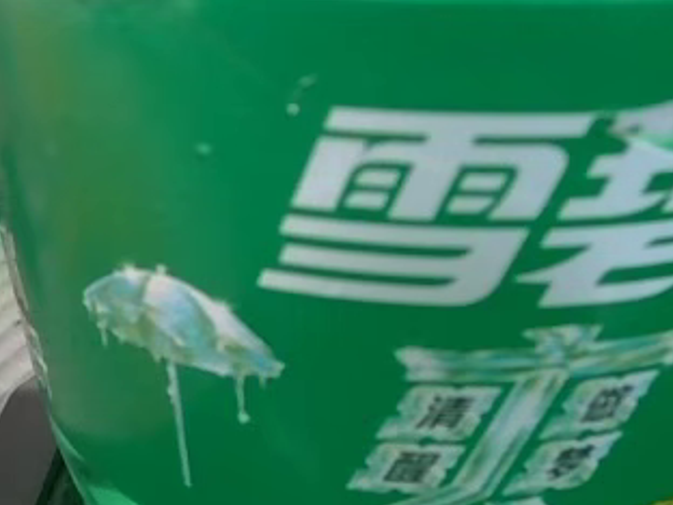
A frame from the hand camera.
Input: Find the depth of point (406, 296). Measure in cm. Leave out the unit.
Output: 4.9
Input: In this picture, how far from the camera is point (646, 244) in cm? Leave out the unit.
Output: 4.9
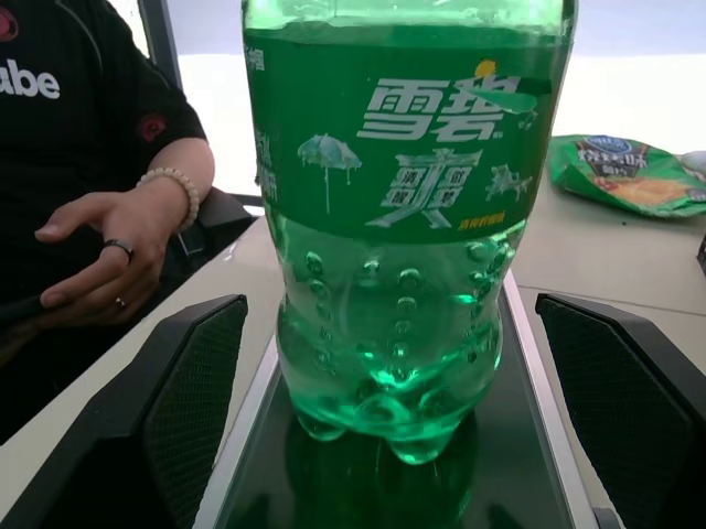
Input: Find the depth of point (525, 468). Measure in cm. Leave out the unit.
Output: 11.6
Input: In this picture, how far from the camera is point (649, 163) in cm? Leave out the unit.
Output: 45.0
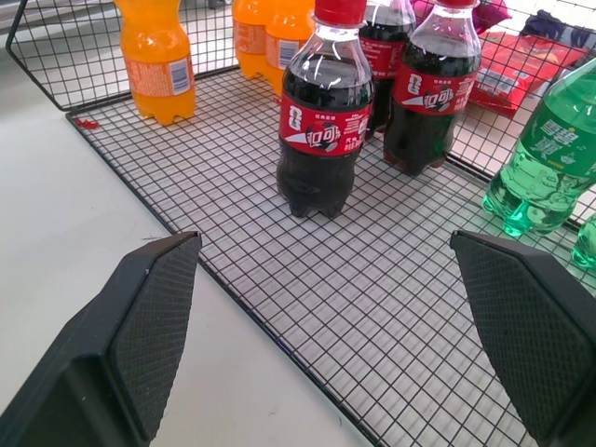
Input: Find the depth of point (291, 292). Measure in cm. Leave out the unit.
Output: 25.4
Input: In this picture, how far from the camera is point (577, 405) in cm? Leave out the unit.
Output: 6.0
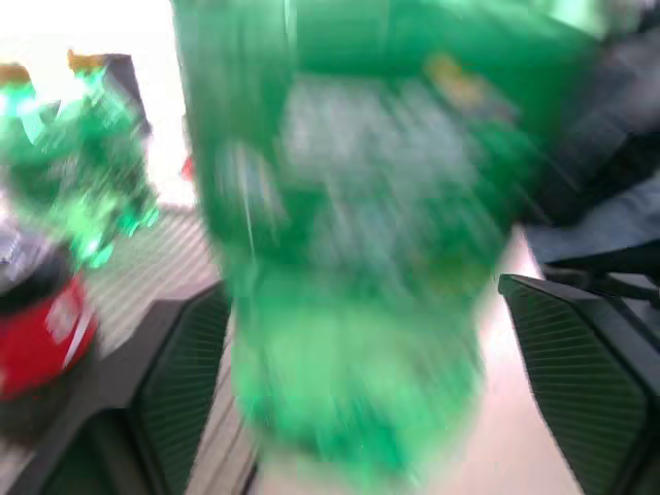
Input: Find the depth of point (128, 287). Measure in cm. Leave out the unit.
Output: 31.0
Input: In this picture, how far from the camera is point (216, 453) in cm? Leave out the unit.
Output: 20.0
